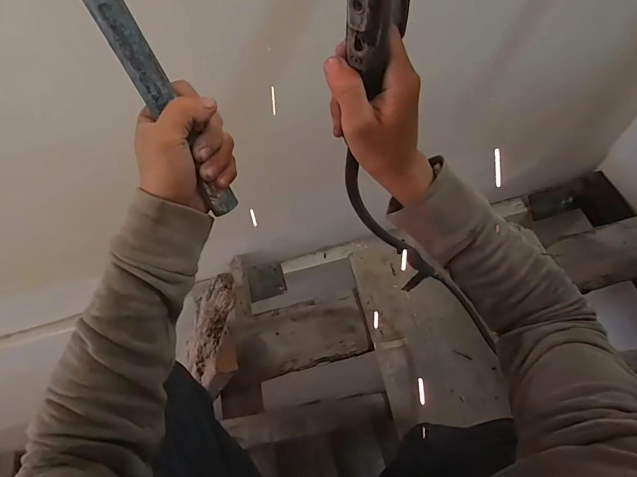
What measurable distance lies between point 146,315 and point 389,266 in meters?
0.586

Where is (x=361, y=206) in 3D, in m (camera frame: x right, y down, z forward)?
(0.058, -0.043, 0.516)

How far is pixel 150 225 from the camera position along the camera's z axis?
329 mm

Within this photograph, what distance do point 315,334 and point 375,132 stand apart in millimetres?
551

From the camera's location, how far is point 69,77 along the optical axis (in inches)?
28.88

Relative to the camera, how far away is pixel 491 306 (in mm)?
406

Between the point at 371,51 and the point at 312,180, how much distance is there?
59.1 centimetres

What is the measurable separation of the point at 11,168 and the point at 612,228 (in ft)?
4.021

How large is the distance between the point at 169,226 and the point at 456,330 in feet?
2.021

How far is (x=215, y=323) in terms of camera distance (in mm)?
711

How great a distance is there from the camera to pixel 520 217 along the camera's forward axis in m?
1.034

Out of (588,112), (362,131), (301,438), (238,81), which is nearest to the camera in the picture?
(362,131)

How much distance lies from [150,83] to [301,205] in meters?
0.603

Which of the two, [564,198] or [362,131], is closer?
[362,131]

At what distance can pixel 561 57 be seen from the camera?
77.1cm

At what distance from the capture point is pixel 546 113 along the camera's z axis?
862 mm

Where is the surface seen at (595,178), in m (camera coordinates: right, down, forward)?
(0.703, -0.154, 0.978)

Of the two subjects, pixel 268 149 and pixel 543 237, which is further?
pixel 543 237

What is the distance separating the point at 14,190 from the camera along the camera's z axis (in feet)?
2.346

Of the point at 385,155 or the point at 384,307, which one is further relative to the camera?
the point at 384,307

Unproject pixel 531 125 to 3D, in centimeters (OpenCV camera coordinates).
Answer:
(49.1, -26.0, 88.8)

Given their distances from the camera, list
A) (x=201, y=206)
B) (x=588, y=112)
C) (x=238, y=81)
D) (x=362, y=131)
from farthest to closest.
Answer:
(x=588, y=112)
(x=238, y=81)
(x=201, y=206)
(x=362, y=131)

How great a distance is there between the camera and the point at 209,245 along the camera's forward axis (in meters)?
0.898
